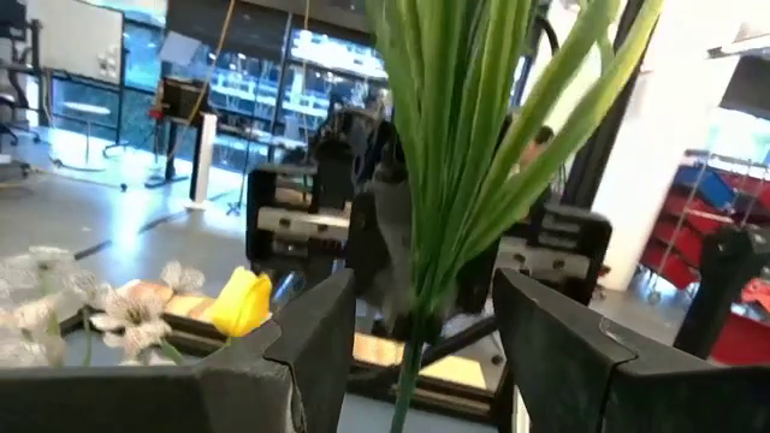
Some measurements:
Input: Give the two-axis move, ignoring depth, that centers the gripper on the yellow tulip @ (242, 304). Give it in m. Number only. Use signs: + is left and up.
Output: 0.11, -0.08
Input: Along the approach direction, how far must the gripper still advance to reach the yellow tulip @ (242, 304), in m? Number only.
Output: 0.13
